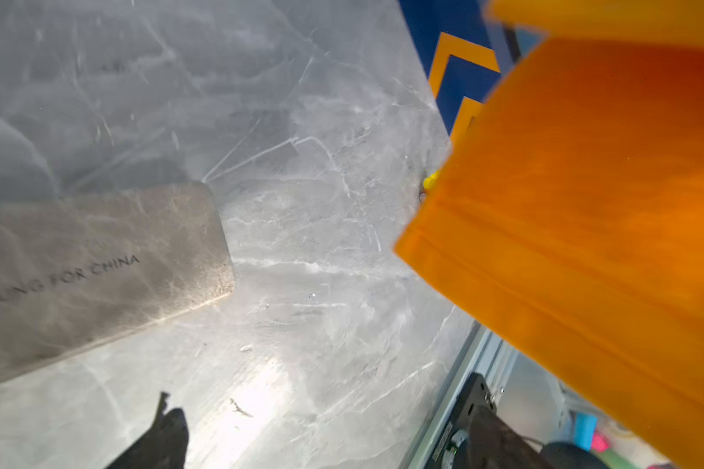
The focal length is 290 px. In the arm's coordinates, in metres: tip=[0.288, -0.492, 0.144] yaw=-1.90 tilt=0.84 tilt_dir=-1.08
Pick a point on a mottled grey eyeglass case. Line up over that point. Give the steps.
Mottled grey eyeglass case: at (44, 280)
Spot straight below the gripper: (216, 357)
Error right in the picture ≈ -0.082 m
Error up in the picture ≈ 0.045 m
Picture right, in the arm's axes = (cos(yaw), sin(yaw)) = (cos(-1.90), sin(-1.90)) = (-0.323, -0.946)
Picture up, in the arm's axes = (-sin(yaw), cos(yaw)) = (0.946, -0.323)
Move = error right × picture right + error up × picture up = -0.082 × (-0.323, -0.946) + 0.045 × (0.946, -0.323) = (0.069, 0.063) m
Goal = tip + move = (0.288, -0.492) + (0.069, 0.063) = (0.357, -0.429) m
Length of the move = √(0.069² + 0.063²) = 0.093 m
Lined up to begin with (within 0.02 m)? 0.093 ≥ 0.02, so no
